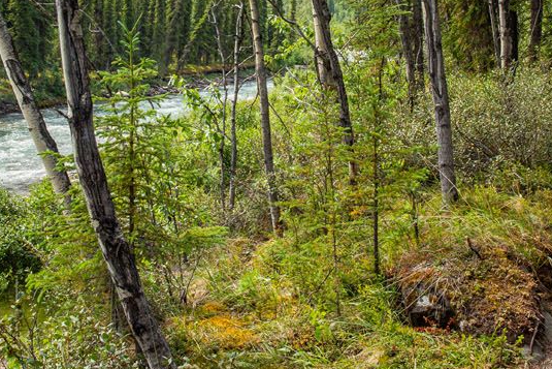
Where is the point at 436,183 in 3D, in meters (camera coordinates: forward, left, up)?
(8.42, -2.18, 0.04)

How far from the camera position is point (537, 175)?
25.5ft

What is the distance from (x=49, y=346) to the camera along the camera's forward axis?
14.5 ft

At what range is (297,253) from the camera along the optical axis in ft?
18.8

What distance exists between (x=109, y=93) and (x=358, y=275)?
2.65 meters

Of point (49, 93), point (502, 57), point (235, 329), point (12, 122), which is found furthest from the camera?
point (49, 93)

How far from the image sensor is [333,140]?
18.0 feet

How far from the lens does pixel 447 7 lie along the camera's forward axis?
1552cm

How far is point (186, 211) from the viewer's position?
4937mm

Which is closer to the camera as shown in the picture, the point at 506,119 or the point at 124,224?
the point at 124,224

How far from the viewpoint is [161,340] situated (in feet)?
14.3

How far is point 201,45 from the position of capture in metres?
60.1

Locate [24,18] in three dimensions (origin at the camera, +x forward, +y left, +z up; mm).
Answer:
(40957, 16567, 11071)

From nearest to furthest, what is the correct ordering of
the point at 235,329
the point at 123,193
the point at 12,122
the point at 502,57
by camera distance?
the point at 123,193 < the point at 235,329 < the point at 502,57 < the point at 12,122

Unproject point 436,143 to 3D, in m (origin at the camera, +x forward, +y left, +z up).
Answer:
(7.53, -1.96, 0.52)

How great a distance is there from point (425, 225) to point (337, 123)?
1374 mm

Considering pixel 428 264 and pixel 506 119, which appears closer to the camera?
pixel 428 264

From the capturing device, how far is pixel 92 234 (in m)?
4.58

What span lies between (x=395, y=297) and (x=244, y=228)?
491cm

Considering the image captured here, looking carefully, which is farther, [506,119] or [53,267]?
[506,119]

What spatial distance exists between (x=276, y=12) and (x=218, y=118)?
209 centimetres

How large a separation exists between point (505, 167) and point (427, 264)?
3.07 metres

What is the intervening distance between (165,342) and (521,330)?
2.71m
